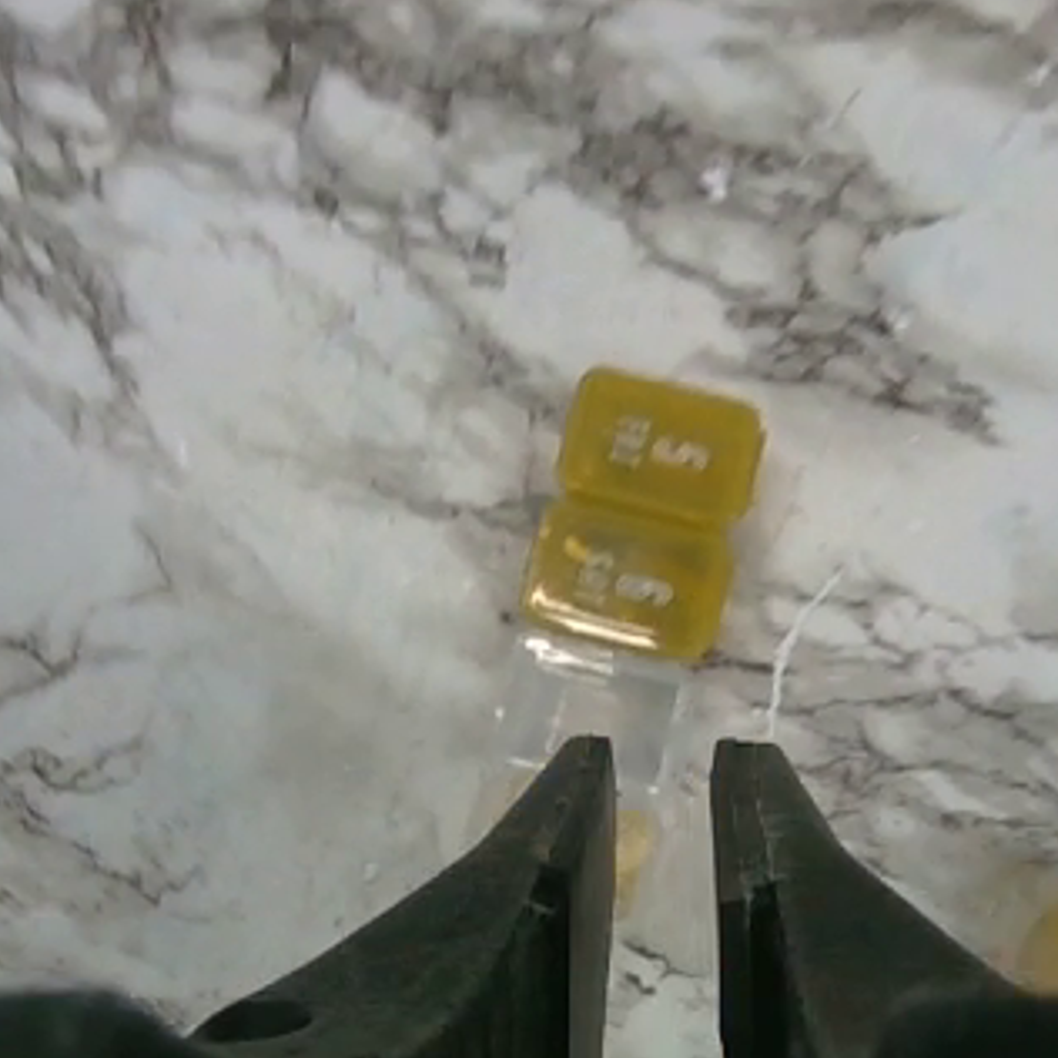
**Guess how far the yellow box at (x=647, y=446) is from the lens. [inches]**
11.0 inches

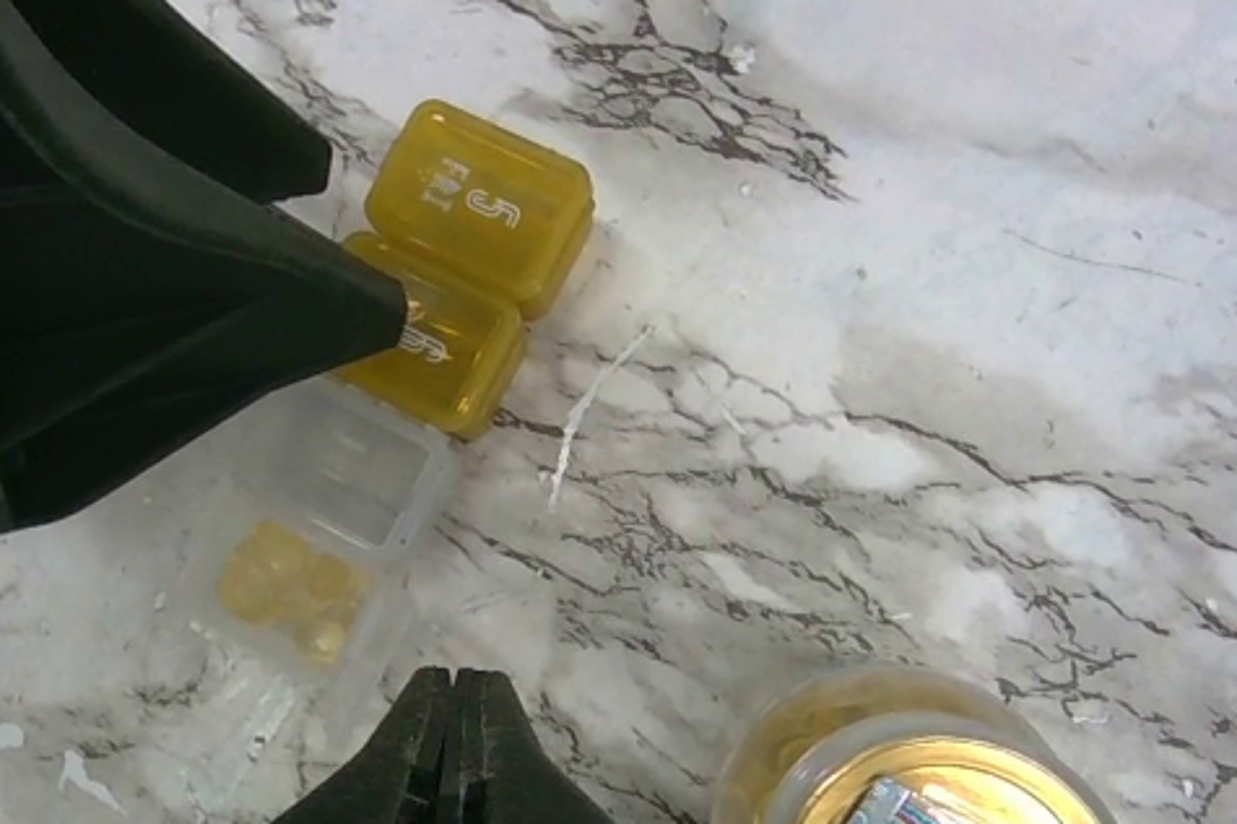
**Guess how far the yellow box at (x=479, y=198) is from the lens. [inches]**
7.8 inches

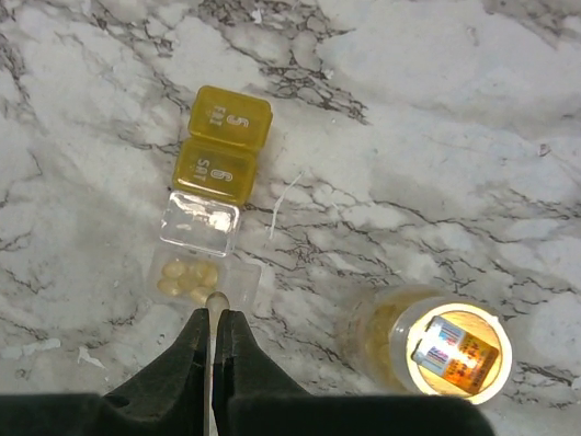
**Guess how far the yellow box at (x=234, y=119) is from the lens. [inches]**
8.9 inches

